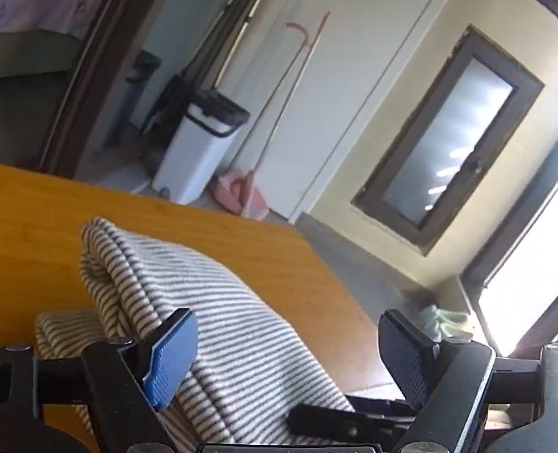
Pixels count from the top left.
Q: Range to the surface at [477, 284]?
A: 2004mm
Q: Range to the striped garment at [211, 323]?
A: 235mm
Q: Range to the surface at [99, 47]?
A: 1017mm
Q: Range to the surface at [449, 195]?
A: 1963mm
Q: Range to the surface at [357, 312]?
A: 519mm
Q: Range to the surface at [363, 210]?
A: 2048mm
